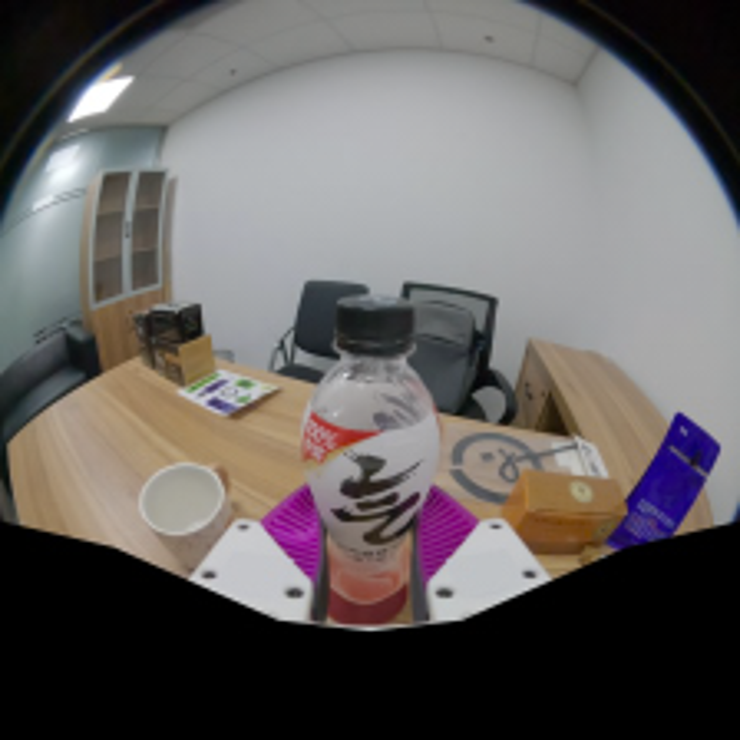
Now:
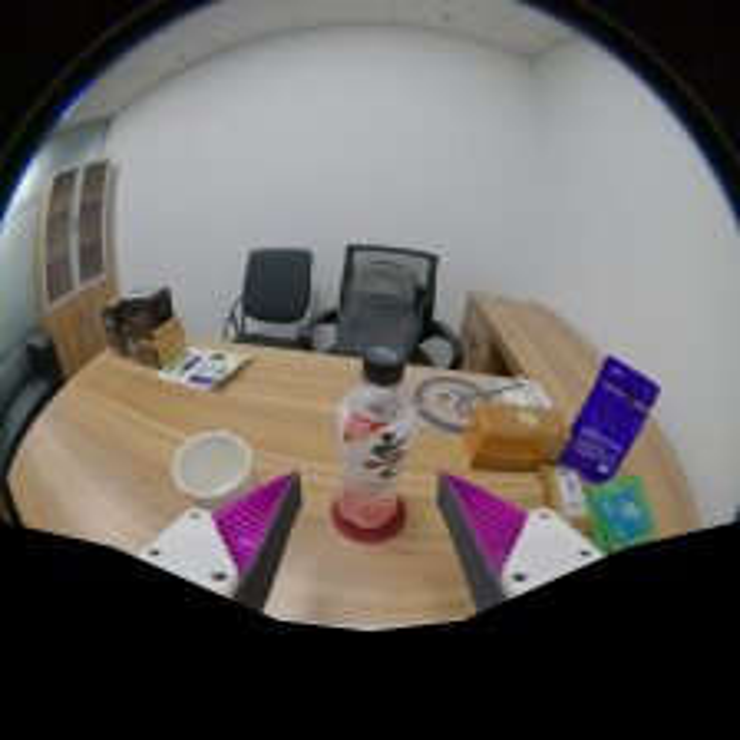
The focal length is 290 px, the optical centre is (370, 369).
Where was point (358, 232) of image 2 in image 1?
[414, 270]
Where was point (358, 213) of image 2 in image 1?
[417, 250]
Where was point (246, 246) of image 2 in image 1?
[302, 276]
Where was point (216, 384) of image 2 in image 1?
[233, 412]
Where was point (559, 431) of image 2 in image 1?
[614, 508]
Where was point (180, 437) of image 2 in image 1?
[175, 460]
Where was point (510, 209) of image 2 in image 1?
[570, 251]
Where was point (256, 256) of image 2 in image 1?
[310, 287]
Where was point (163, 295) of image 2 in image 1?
[193, 312]
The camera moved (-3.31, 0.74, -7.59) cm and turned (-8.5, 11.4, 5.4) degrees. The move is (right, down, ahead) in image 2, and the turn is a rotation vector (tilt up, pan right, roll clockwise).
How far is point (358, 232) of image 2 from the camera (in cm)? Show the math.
Same point in image 1: (414, 270)
Lens distortion: too large to triangulate
Depth by eye ≈ 148.6 cm
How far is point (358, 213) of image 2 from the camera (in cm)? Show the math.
Same point in image 1: (417, 250)
Lens distortion: too large to triangulate
Depth by eye ≈ 142.7 cm
